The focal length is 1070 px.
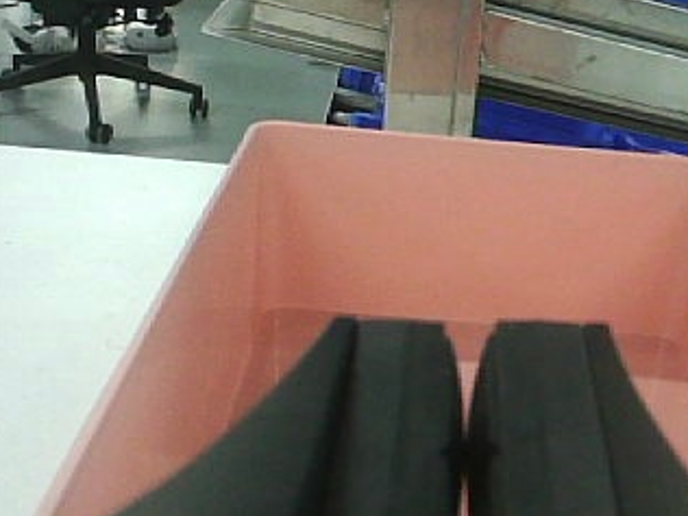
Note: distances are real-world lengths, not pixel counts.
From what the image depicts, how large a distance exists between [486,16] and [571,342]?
0.651 meters

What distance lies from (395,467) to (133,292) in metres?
0.489

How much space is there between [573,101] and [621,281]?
0.275 meters

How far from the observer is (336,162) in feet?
1.674

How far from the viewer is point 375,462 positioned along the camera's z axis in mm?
92

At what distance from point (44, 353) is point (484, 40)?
0.368 metres

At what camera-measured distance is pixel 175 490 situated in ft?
0.275

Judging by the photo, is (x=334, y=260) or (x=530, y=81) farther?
(x=530, y=81)

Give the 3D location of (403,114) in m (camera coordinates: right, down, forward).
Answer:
(0.040, -0.097, 0.721)

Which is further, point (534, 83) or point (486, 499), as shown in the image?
point (534, 83)

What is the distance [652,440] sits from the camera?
9.1 cm

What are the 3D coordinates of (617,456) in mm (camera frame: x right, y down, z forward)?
(22, 16, 89)

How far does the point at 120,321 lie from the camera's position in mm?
546

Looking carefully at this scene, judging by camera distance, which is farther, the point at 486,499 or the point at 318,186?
the point at 318,186

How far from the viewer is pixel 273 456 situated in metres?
0.088

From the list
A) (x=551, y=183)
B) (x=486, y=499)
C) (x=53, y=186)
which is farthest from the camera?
(x=53, y=186)

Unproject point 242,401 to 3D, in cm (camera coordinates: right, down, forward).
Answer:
(-4.4, 6.3, 48.9)

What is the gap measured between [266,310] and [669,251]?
19.9 cm

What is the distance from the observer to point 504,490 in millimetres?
86

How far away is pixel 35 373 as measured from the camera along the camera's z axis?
520 mm

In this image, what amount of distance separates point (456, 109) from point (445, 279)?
0.733 feet

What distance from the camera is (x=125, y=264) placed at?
596 mm

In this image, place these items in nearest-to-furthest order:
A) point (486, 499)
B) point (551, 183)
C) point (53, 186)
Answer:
point (486, 499)
point (551, 183)
point (53, 186)
